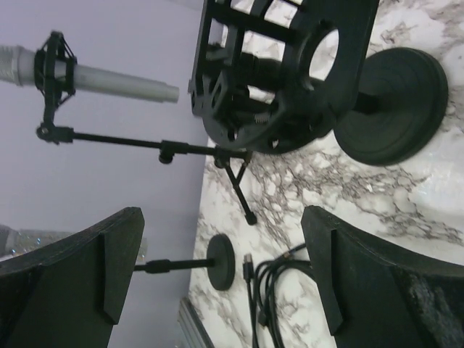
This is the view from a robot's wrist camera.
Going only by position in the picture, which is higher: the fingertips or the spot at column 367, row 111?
the spot at column 367, row 111
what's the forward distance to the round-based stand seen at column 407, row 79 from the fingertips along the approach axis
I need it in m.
0.134 metres
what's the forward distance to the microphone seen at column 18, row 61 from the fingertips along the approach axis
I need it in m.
0.243 metres
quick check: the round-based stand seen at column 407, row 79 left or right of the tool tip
right
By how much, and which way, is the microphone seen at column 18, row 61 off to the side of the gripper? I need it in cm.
25.1 centimetres left
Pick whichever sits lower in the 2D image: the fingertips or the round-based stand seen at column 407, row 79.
the fingertips
